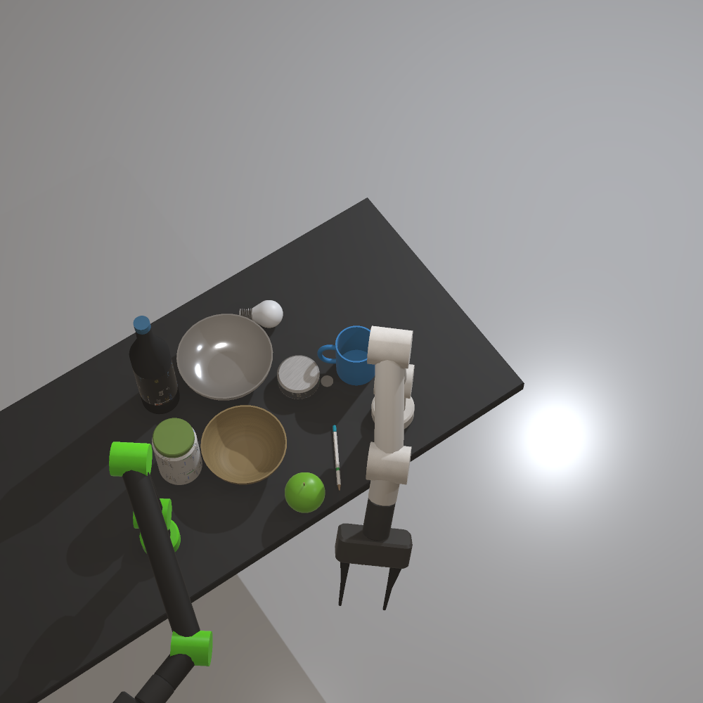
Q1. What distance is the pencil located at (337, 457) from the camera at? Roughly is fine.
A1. 10 feet

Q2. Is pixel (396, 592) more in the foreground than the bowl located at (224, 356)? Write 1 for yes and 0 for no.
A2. 0

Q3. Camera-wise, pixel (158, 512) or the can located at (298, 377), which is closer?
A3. pixel (158, 512)

